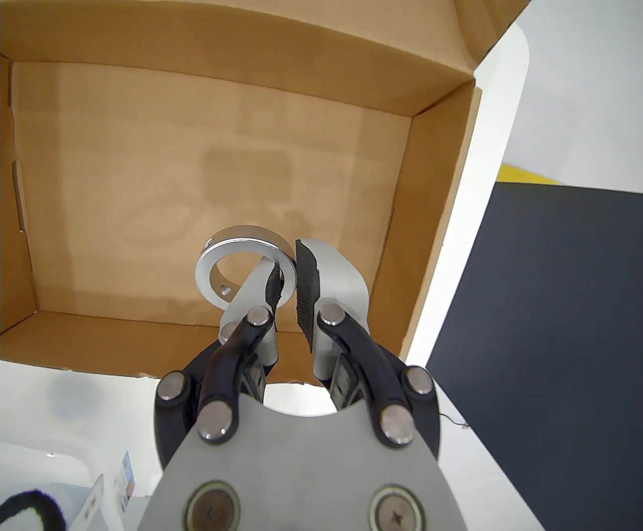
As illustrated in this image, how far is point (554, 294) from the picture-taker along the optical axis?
53.8cm

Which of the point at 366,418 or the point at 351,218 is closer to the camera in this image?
the point at 366,418

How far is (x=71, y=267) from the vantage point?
19.7 centimetres

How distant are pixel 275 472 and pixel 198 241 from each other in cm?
18.4

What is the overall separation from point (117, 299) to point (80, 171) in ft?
0.352

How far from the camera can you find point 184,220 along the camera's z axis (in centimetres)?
19.5

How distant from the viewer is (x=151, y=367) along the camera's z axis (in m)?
0.168

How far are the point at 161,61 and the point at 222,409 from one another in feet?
0.679

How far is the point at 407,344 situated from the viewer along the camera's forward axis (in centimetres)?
17.1

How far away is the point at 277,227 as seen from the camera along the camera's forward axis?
0.204 meters

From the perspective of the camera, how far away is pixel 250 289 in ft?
0.342

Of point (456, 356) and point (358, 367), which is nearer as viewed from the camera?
point (358, 367)

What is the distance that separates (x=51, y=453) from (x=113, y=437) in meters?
0.098

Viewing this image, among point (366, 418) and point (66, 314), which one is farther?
point (66, 314)

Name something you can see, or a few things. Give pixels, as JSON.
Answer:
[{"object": "silver metal ring", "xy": [236, 261]}]

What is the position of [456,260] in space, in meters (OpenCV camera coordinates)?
(0.150, 0.002, 0.233)

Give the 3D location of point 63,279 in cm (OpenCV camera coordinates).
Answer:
(-20.7, 1.8, 19.9)

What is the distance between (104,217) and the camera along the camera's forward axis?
0.618ft
